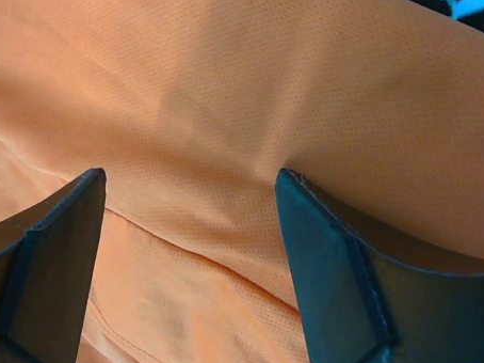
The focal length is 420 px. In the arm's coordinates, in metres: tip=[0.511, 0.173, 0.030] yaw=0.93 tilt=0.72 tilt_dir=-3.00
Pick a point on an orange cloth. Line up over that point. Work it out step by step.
Orange cloth: pixel (52, 27)
Going straight down, the gripper lands at: (204, 166)
Error right in the image ~ -0.081 m
Error up in the image ~ 0.045 m
Image right, in the arm's axes = (cos(yaw), sin(yaw)) = (cos(0.93), sin(0.93)) = (0.598, 0.802)
Image up, in the arm's axes = (-sin(yaw), cos(yaw)) = (-0.802, 0.598)
Move = error right * image right + error up * image up = -0.081 * (0.598, 0.802) + 0.045 * (-0.802, 0.598) = (-0.085, -0.038) m
Goal = tip + move = (0.511, 0.173) + (-0.085, -0.038) = (0.426, 0.135) m
Length of the move = sqrt((-0.085)**2 + (-0.038)**2) = 0.093 m
Lined up to begin with (within 0.02 m)? 0.093 >= 0.02, so no
